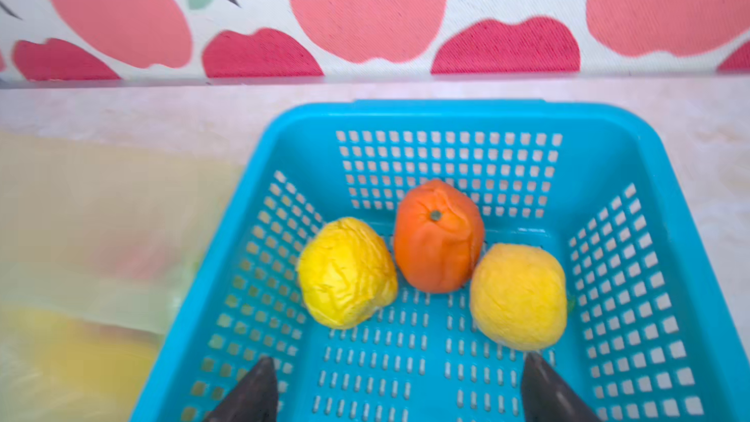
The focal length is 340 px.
Prompt: Is the TCP nearer the lemon at <347, 270> or the turquoise basket at <401, 414>?
[1] the turquoise basket
[2] the lemon
Response: 2

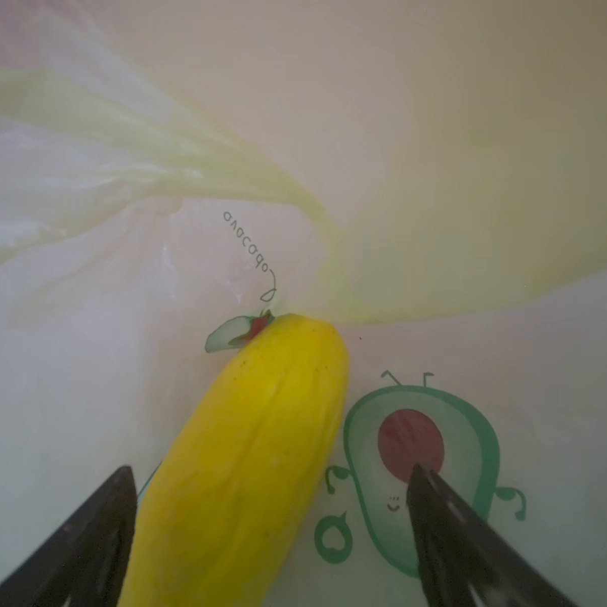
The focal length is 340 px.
Prompt: Is the TCP nearer the long yellow fruit at <240, 473> or the plastic bag at <31, 224>?
[1] the long yellow fruit
[2] the plastic bag
Response: 1

